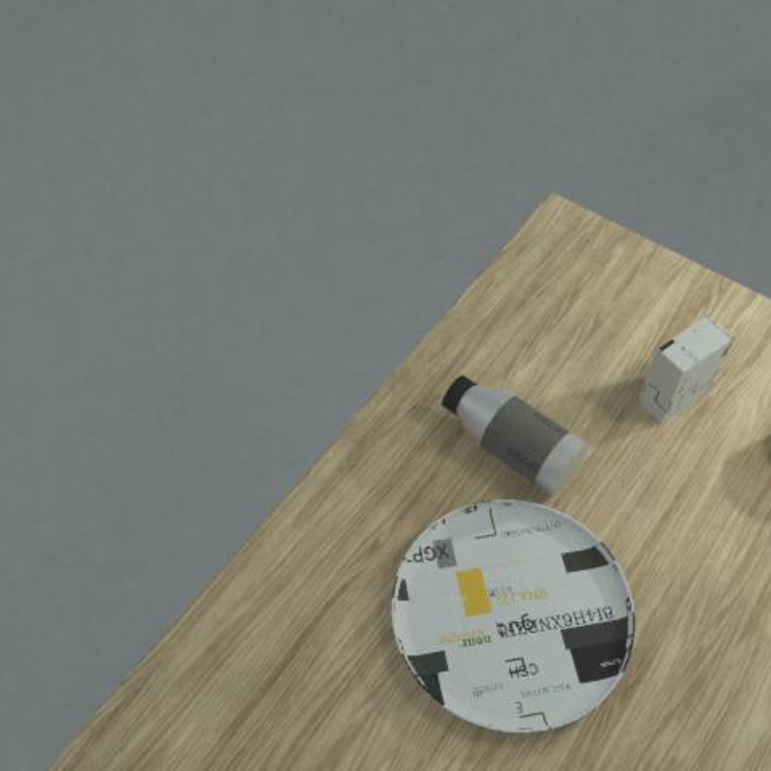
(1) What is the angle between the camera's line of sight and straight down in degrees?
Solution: 34 deg
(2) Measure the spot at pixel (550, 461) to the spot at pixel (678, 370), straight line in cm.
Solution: 12 cm
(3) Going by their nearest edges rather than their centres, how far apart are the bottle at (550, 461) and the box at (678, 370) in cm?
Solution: 8 cm
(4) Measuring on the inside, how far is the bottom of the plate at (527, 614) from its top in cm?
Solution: 1 cm
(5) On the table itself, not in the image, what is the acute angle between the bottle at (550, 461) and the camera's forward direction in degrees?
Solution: 49 deg
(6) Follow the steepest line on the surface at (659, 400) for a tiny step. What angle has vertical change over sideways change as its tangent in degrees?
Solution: 90 deg
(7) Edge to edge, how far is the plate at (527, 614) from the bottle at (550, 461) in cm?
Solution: 1 cm
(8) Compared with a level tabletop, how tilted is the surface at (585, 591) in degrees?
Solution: 0 deg
